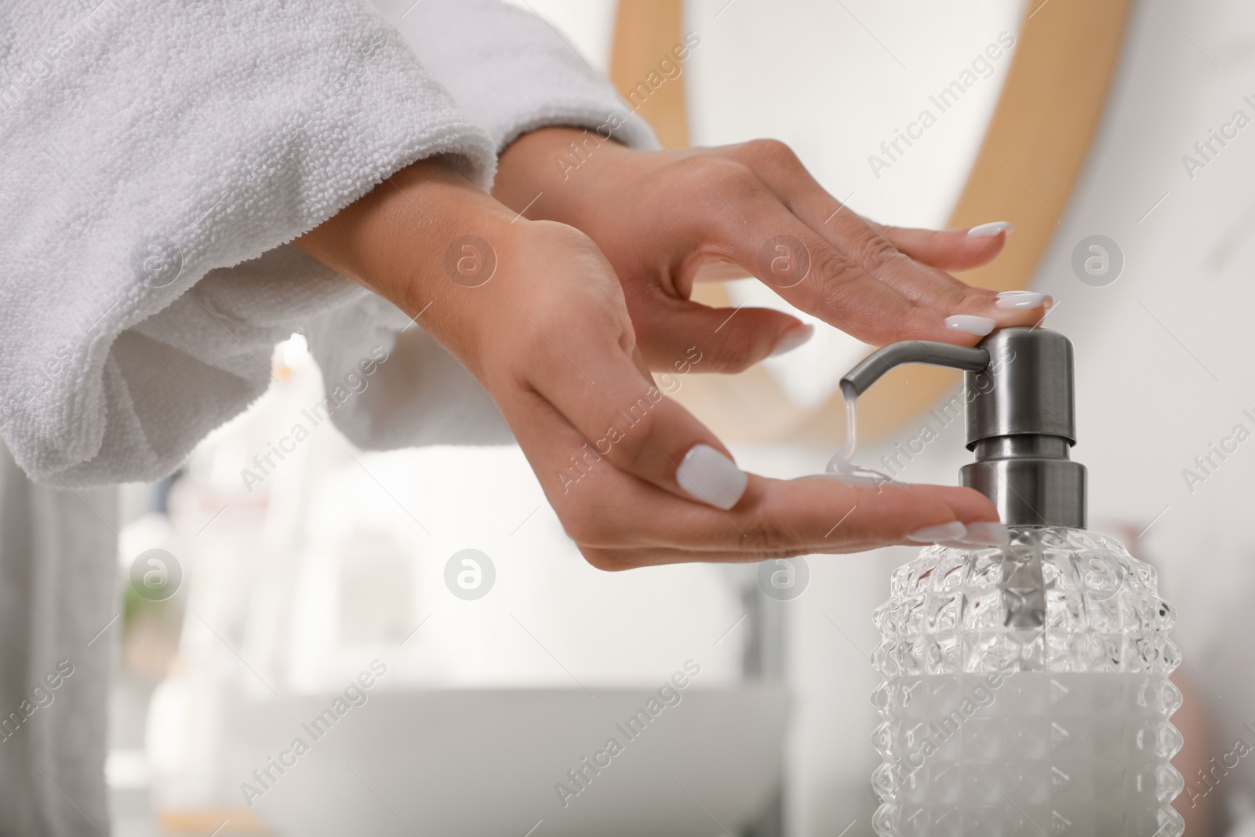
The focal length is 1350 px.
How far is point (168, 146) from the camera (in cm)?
29.9
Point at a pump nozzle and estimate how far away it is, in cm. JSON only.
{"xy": [1007, 418], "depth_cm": 31.7}
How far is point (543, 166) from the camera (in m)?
0.401
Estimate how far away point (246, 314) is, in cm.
34.4
